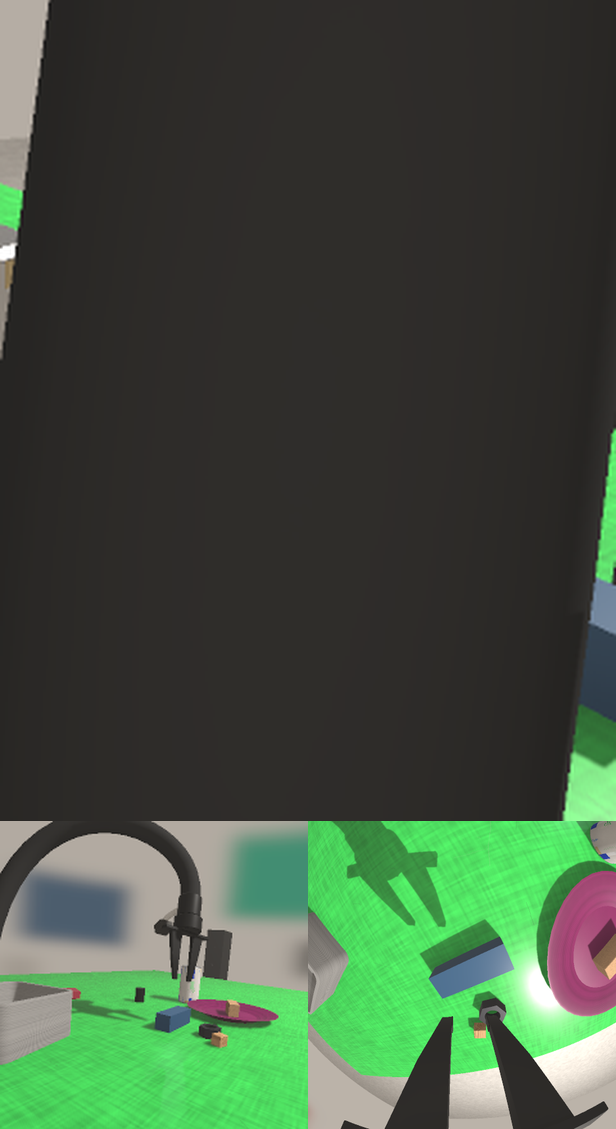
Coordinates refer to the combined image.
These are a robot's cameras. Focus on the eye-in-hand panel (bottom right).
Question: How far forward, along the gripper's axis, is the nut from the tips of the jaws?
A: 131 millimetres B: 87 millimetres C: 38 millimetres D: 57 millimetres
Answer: B

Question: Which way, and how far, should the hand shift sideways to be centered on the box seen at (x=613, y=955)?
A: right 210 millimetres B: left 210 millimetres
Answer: A

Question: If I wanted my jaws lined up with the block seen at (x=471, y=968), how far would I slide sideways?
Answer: right 7 millimetres

